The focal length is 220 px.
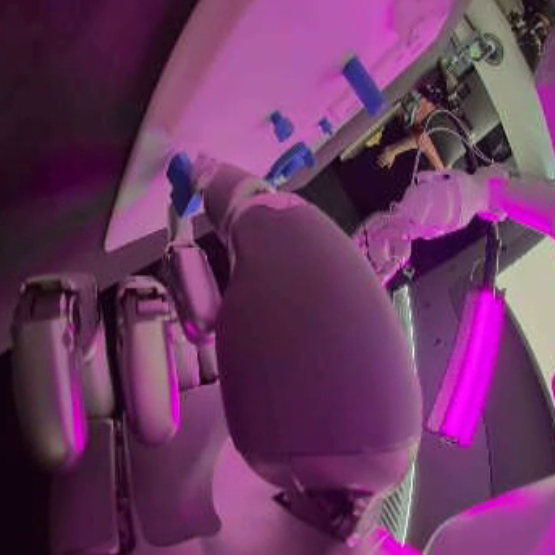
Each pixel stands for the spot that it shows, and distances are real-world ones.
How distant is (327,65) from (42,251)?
8.14 inches

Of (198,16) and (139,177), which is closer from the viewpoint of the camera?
(198,16)

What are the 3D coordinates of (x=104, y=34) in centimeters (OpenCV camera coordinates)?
(-5.2, -6.2, 3.6)

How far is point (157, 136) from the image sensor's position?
0.088 m

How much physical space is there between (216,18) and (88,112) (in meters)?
0.057

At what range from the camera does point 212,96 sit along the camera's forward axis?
0.076 metres

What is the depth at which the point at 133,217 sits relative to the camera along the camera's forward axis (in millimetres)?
133

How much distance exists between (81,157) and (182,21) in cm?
6.5

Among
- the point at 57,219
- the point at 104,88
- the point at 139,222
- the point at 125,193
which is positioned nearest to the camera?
the point at 104,88

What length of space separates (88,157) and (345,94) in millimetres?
255

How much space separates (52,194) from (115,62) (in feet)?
0.205

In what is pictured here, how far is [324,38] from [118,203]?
0.143 metres

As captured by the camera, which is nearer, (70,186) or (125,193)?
(70,186)

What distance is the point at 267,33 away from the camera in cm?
6.4

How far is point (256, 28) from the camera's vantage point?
5.9cm

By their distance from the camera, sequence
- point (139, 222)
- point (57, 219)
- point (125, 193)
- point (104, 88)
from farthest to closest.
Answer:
1. point (139, 222)
2. point (125, 193)
3. point (57, 219)
4. point (104, 88)

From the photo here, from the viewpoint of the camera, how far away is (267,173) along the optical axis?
288mm

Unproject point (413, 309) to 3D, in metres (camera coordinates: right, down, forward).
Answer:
(1.617, 0.321, 2.360)

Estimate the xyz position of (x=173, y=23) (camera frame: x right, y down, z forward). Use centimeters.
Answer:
(-3.4, -7.5, 5.1)

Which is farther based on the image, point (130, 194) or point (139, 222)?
point (139, 222)

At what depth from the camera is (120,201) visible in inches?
4.21

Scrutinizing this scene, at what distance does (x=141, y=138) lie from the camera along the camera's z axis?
0.082 meters

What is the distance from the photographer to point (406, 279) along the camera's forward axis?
8.595 feet
